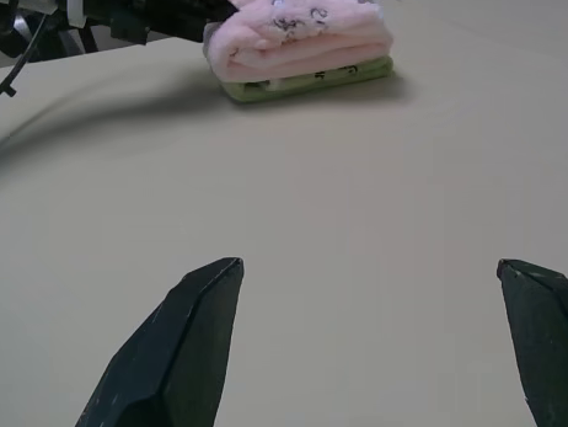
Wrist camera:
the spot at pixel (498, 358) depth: 20.3 cm
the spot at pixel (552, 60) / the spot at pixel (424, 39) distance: 15.3 cm
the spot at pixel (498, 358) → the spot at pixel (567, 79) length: 38.6 cm
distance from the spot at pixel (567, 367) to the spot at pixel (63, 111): 50.9 cm
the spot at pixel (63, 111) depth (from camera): 49.7 cm
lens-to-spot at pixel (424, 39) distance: 60.0 cm
